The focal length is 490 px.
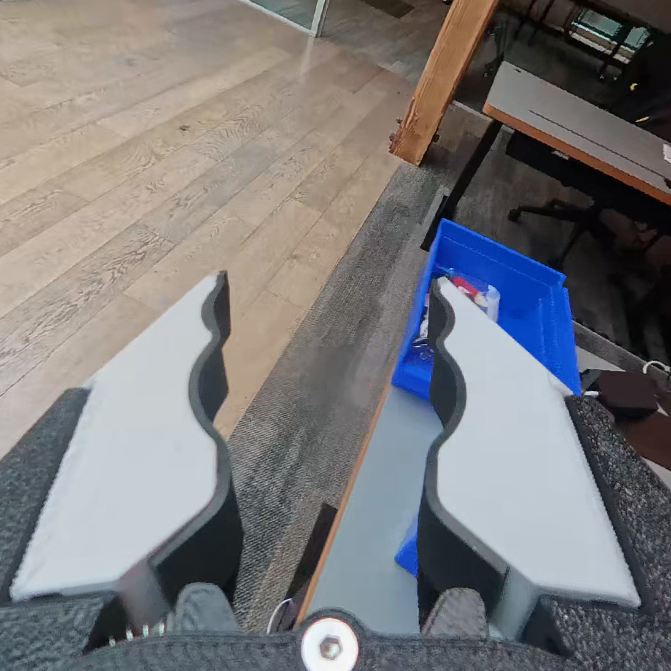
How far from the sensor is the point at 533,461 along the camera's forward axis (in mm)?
79

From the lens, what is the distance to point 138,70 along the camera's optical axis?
2452 mm

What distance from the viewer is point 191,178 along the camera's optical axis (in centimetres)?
197.3

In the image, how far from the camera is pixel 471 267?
795mm

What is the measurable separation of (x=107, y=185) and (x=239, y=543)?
1970mm

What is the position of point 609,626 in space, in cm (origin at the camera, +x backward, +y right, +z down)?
(-5.8, 3.2, 3.4)

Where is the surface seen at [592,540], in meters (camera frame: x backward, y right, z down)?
(-0.067, 0.035, 0.028)

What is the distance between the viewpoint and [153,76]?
97.06 inches

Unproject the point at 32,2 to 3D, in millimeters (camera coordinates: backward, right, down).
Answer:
(-2573, -1588, -1751)

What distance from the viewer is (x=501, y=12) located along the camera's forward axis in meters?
3.306

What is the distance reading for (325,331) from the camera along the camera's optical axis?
1643 mm

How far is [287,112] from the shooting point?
8.834 feet

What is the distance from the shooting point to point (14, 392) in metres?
1.162
